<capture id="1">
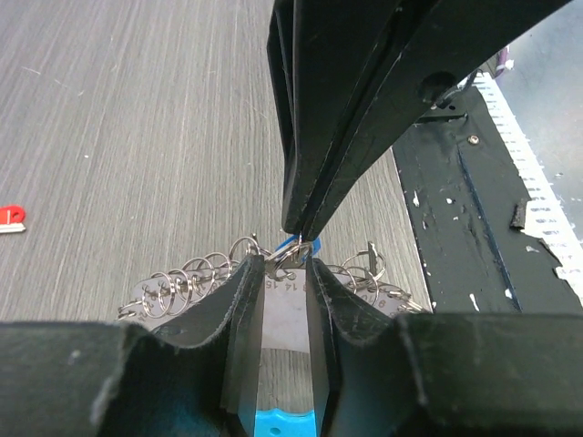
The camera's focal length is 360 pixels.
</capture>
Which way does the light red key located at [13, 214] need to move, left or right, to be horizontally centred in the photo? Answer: Right
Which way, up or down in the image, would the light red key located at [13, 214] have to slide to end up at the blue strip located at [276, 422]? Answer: Down
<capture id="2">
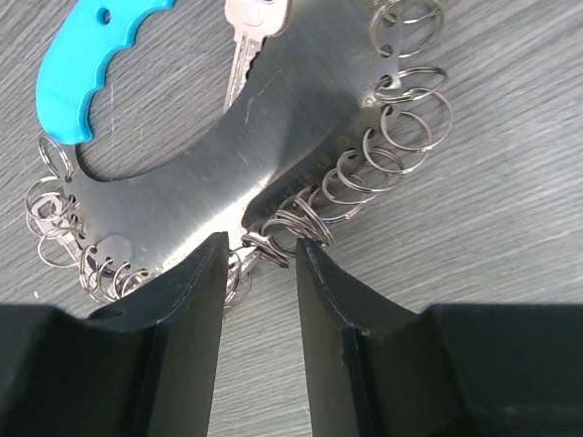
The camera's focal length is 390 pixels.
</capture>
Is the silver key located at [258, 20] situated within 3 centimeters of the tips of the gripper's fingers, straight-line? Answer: No
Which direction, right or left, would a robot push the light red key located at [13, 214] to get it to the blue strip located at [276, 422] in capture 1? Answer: Right
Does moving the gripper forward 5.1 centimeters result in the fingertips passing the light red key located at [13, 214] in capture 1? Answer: No
